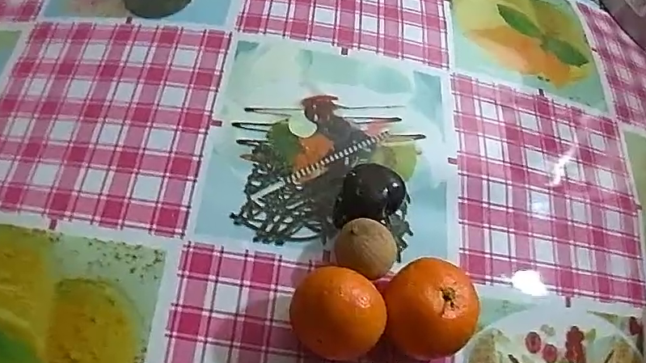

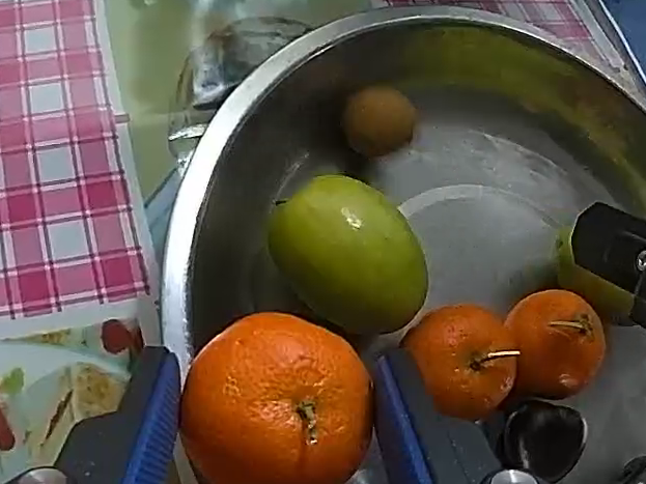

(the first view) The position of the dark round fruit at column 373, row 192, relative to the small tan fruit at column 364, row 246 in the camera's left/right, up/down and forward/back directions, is 6 mm right, 23 mm up and 11 mm forward.
